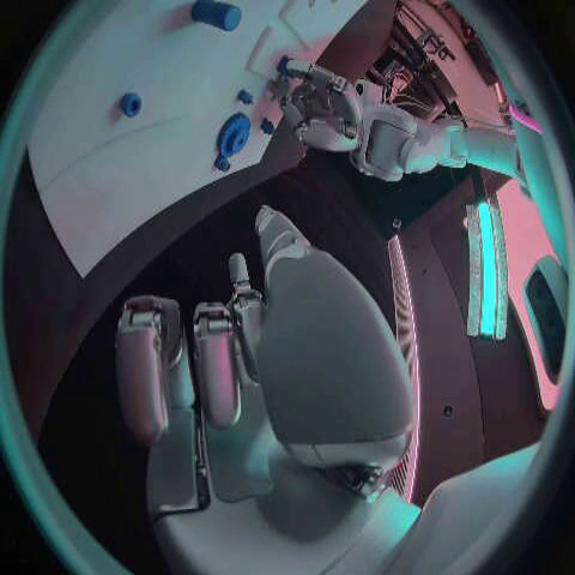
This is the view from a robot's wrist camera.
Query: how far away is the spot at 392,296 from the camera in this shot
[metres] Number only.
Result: 1.74
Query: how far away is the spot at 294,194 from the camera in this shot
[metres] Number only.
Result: 1.33
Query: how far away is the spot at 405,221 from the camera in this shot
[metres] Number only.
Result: 2.15
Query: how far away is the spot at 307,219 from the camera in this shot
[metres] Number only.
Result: 1.31
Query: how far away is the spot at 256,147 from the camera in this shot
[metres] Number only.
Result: 0.29
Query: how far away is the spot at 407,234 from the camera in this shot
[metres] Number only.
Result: 2.06
